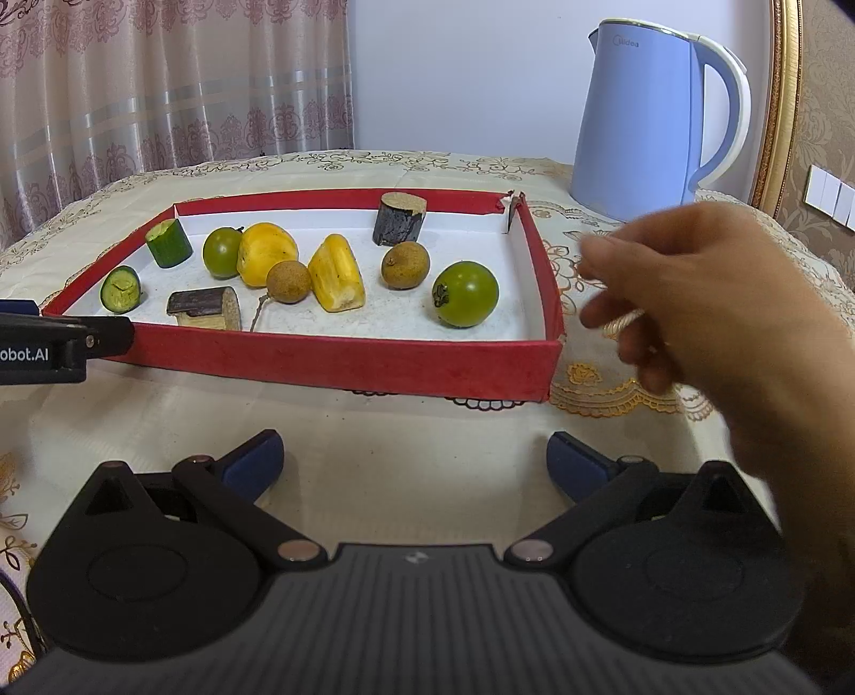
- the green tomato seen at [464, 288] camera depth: 19.6cm
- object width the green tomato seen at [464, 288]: 3.5cm
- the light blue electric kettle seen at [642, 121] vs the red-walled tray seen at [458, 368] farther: the light blue electric kettle
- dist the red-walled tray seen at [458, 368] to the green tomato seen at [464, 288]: 5.2cm
